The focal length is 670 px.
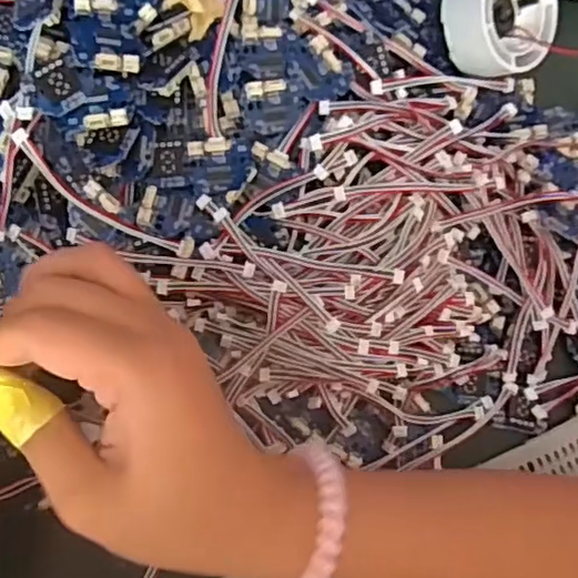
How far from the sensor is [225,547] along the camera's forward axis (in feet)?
0.68

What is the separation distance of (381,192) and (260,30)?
88 mm

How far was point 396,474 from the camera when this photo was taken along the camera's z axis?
312mm

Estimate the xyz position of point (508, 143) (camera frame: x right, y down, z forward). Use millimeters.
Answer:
(104, -68, 328)

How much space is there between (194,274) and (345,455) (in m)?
0.11

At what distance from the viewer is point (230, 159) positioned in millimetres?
290

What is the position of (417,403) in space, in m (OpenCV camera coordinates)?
(0.060, 0.055, 0.315)

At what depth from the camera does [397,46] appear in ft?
1.04

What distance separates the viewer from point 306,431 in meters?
0.30

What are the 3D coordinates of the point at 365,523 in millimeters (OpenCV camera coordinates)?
(35, 109, 307)

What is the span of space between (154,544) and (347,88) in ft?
0.69

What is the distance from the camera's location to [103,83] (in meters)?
0.28

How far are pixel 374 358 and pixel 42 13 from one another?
20.5 centimetres

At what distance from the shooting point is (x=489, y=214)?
31.4 centimetres

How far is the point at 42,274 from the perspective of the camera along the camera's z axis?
220 mm

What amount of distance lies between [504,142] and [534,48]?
0.149ft

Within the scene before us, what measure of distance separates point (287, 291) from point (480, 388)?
109mm

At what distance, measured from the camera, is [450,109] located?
1.049 feet
